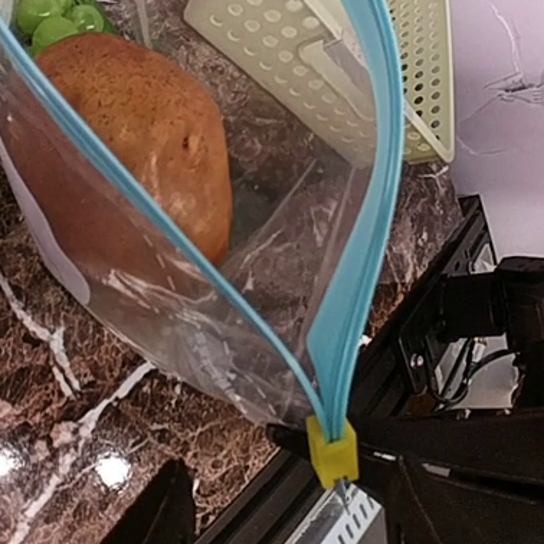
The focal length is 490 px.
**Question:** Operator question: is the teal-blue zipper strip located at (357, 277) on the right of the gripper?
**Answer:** Yes.

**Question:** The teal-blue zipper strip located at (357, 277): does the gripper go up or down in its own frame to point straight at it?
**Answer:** Up.

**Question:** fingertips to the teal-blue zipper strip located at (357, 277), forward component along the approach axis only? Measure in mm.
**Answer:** 15 mm.

